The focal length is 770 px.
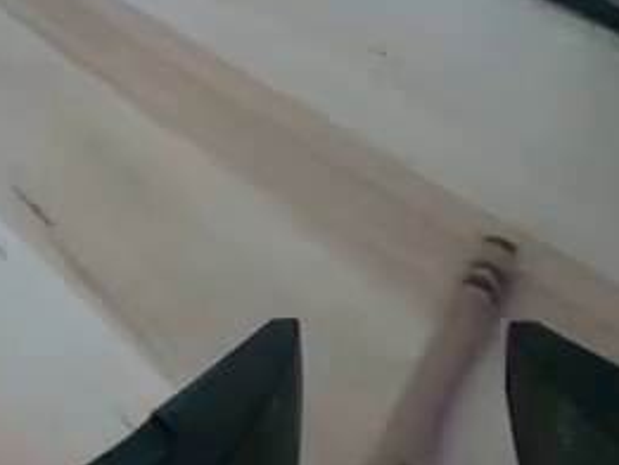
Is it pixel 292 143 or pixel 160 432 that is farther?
pixel 292 143

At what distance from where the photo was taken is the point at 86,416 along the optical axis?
156 millimetres

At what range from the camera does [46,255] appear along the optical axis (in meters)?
0.182

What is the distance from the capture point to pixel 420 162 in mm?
183

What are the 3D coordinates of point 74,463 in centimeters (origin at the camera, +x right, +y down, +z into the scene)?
(-4.5, 4.5, 15.0)

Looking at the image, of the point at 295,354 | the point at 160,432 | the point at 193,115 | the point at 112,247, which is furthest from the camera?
the point at 193,115

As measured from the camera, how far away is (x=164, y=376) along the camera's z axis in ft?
0.521

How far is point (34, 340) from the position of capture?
16.8 centimetres

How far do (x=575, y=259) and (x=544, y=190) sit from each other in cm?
1.9

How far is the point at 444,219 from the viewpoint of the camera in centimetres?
17.2

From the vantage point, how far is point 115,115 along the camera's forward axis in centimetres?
20.7

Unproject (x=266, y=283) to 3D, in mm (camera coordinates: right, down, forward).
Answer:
(-9, 11, 169)

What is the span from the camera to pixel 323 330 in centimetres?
16.0

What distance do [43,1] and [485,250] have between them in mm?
161

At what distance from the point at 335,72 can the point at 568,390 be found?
0.451 ft

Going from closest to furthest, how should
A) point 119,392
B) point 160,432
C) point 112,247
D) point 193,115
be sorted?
point 160,432 < point 119,392 < point 112,247 < point 193,115

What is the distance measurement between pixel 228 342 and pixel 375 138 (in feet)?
0.207

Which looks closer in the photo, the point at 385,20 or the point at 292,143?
the point at 292,143

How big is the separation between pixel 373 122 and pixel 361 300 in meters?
0.051

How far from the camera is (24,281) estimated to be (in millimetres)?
178

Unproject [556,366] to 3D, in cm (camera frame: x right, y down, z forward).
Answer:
(2.9, 1.6, 8.9)

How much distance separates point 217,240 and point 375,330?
4.4 centimetres

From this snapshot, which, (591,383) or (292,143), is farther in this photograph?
(292,143)
